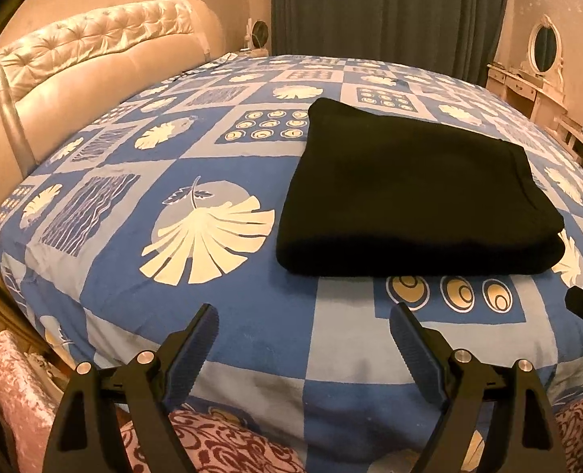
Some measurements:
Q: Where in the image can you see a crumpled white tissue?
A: can't see any crumpled white tissue
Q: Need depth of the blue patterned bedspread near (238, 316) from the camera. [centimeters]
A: ~15.6cm
